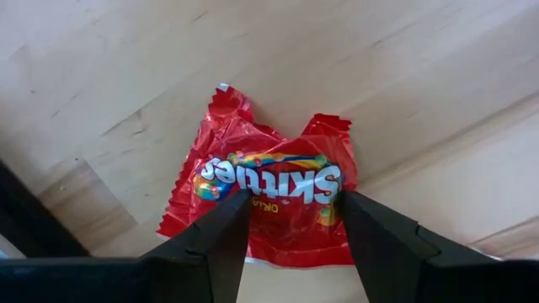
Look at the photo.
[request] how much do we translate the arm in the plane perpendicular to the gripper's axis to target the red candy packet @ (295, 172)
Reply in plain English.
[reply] Approximately 2 millimeters left and 16 millimeters up.
